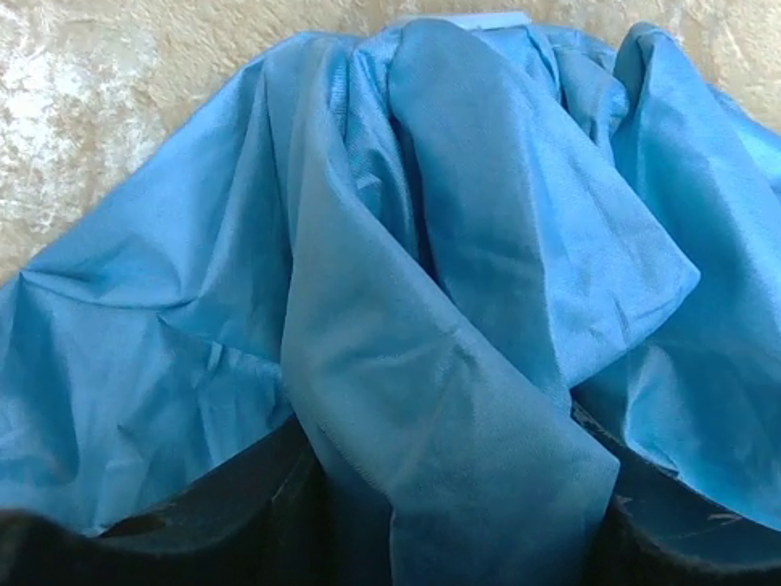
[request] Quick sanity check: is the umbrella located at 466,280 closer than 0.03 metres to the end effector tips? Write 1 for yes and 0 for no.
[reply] 0
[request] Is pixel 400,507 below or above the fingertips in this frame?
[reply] below
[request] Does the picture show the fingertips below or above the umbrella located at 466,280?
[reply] below
